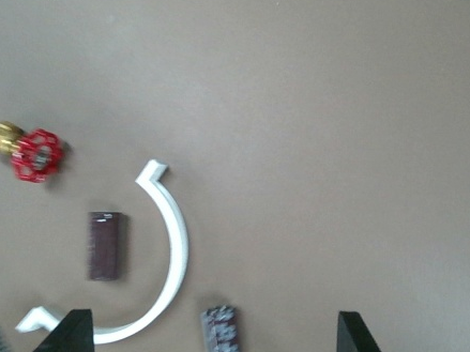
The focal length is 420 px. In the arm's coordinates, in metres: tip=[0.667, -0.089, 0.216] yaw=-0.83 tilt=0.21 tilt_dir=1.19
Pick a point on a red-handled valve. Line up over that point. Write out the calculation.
Red-handled valve: at (19, 151)
Spot straight below the gripper: (253, 270)
Offset right in the picture ≈ -0.196 m
Offset up in the picture ≈ 0.109 m
Picture right, in the arm's axes = (cos(yaw), sin(yaw)) = (cos(-0.83), sin(-0.83)) = (0.675, -0.738)
Picture up, in the arm's axes = (-sin(yaw), cos(yaw)) = (0.738, 0.675)
Move = offset right * picture right + offset up * picture up = -0.196 * (0.675, -0.738) + 0.109 * (0.738, 0.675) = (-0.052, 0.218) m
Target = tip + move = (0.667, -0.089) + (-0.052, 0.218) = (0.615, 0.129) m
Distance to move = sqrt((-0.052)^2 + 0.218^2) = 0.224 m
Lined up to begin with (within 0.02 m)? 0.224 >= 0.02, so no
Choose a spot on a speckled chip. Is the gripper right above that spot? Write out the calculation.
Speckled chip: at (222, 337)
Spot straight below the gripper: (253, 270)
Offset right in the picture ≈ -0.027 m
Offset up in the picture ≈ -0.054 m
Picture right, in the arm's axes = (cos(yaw), sin(yaw)) = (cos(-0.83), sin(-0.83)) = (0.675, -0.738)
Picture up, in the arm's axes = (-sin(yaw), cos(yaw)) = (0.738, 0.675)
Move = offset right * picture right + offset up * picture up = -0.027 * (0.675, -0.738) + (-0.054) * (0.738, 0.675) = (-0.058, -0.017) m
Target = tip + move = (0.667, -0.089) + (-0.058, -0.017) = (0.609, -0.106) m
Distance to move = sqrt((-0.058)^2 + (-0.017)^2) = 0.060 m
Lined up (within 0.02 m)? 0.060 >= 0.02, so no
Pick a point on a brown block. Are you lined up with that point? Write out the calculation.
Brown block: at (105, 244)
Spot straight below the gripper: (253, 270)
Offset right in the picture ≈ -0.131 m
Offset up in the picture ≈ 0.026 m
Picture right, in the arm's axes = (cos(yaw), sin(yaw)) = (cos(-0.83), sin(-0.83)) = (0.675, -0.738)
Picture up, in the arm's axes = (-sin(yaw), cos(yaw)) = (0.738, 0.675)
Move = offset right * picture right + offset up * picture up = -0.131 * (0.675, -0.738) + 0.026 * (0.738, 0.675) = (-0.069, 0.114) m
Target = tip + move = (0.667, -0.089) + (-0.069, 0.114) = (0.598, 0.025) m
Distance to move = sqrt((-0.069)^2 + 0.114^2) = 0.133 m
Lined up (within 0.02 m)? 0.133 >= 0.02, so no
